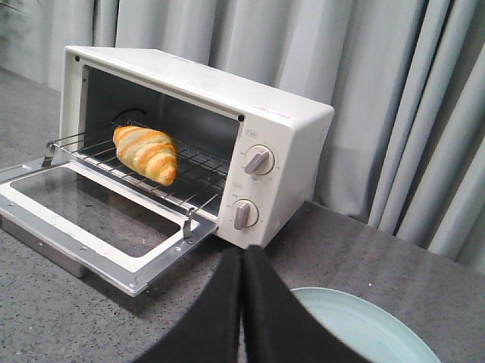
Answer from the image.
Edge to edge, how wide is the bread at (147, 150)? [metres] Leave out the unit.
0.063
What distance separates the bread at (147, 150) from the camera? [metres] Leave out the unit.
0.492
